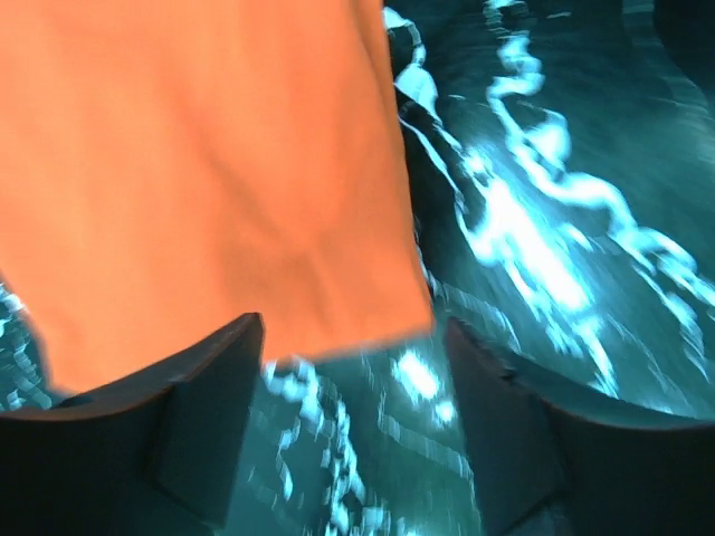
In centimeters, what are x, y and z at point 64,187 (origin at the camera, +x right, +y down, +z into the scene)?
(-13.4, -3.9, 19.6)

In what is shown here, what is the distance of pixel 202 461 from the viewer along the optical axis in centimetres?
9.6

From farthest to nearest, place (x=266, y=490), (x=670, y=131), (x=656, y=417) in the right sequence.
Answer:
(x=266, y=490) > (x=670, y=131) > (x=656, y=417)

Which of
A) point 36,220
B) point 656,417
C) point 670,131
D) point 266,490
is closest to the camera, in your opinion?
point 656,417

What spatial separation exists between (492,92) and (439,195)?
48 millimetres

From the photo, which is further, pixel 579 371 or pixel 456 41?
pixel 579 371

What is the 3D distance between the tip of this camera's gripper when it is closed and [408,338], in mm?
77

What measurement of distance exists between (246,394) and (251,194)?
0.09 m

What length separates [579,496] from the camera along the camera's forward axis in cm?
6.3

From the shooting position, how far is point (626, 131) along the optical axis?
0.588 feet

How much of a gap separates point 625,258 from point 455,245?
0.07 m

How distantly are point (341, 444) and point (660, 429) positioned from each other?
21.6cm

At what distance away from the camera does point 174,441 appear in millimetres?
81

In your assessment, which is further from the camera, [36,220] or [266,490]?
[266,490]

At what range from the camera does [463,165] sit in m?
0.19

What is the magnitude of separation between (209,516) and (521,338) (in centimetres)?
16.0

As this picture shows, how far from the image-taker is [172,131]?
0.18 metres

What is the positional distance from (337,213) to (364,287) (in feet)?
0.11

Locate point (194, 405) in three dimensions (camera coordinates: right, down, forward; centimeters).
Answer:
(-3.4, 2.8, 9.0)

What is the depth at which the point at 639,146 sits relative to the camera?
0.18 meters

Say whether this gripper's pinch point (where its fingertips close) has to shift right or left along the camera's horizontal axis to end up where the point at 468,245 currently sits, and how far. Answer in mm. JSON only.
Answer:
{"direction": "right", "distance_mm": 53}

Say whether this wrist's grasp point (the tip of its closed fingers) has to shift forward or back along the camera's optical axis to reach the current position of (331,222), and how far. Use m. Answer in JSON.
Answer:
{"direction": "forward", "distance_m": 0.030}

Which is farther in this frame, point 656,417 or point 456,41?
point 456,41

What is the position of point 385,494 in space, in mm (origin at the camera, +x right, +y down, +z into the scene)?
(15, 128, 248)

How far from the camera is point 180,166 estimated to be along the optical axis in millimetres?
183

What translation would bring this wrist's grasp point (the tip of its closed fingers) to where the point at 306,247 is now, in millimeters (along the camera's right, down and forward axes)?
(-20, -30, 34)

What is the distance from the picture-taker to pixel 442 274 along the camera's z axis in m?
0.21
